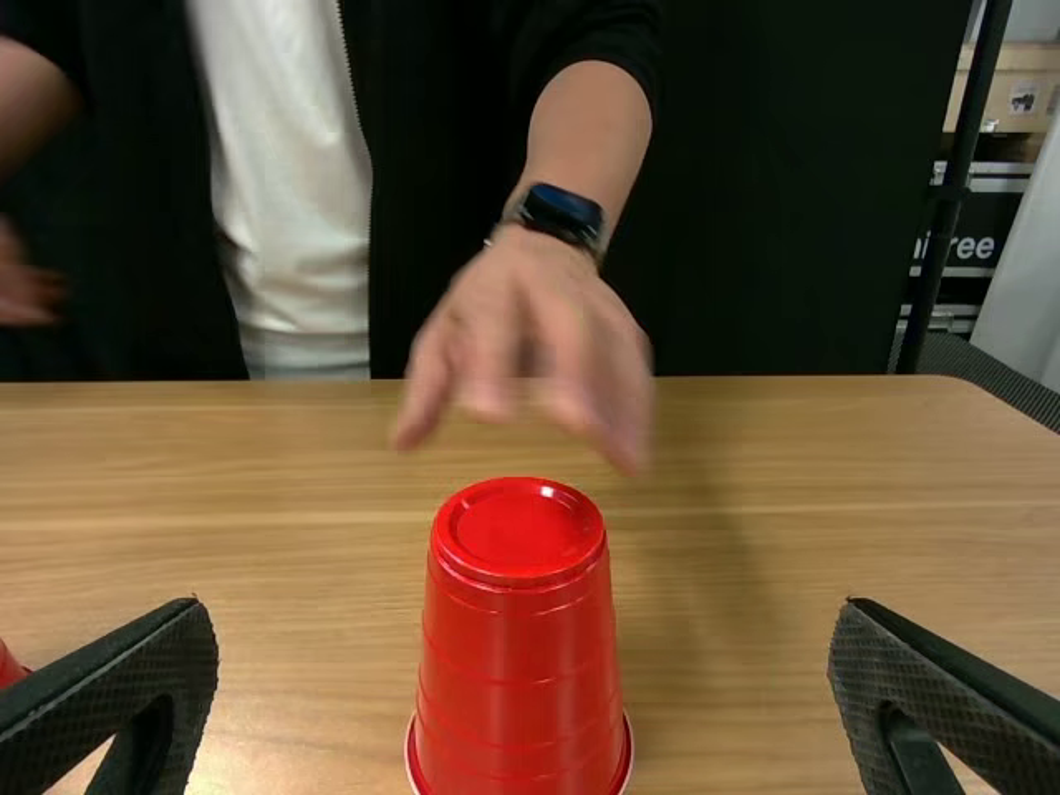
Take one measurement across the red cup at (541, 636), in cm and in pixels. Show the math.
Real span ≈ 6.8 cm
Endpoints: (424, 636), (615, 636)
Span in pixels = 615 - 424 = 191 px
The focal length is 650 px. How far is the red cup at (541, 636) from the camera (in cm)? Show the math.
Distance from the camera = focal length · real span / span in pixels = 650 · 6.8 / 191 = 23.1 cm
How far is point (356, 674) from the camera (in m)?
0.31
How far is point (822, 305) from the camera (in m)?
0.83
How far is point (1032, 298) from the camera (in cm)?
202.7
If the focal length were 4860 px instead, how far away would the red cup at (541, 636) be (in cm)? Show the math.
Distance from the camera = focal length · real span / span in pixels = 4860 · 6.8 / 191 = 173.0 cm
